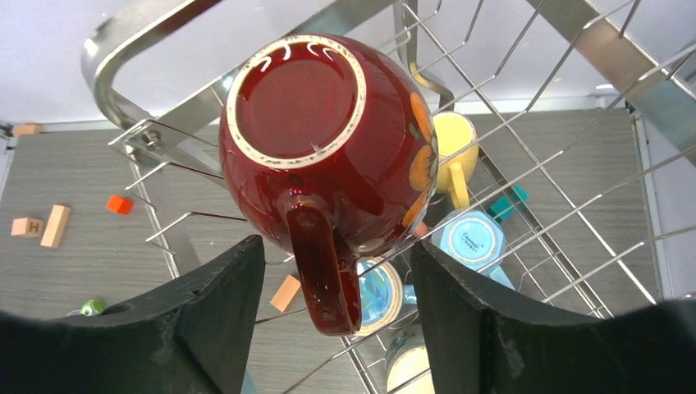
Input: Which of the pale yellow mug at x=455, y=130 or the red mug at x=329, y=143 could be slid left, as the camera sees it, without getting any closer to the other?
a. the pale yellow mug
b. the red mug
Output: b
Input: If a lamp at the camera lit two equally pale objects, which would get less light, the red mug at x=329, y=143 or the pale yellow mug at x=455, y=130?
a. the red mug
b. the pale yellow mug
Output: b
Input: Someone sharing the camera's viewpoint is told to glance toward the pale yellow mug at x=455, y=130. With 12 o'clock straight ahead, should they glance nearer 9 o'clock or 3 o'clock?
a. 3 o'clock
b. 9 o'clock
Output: a
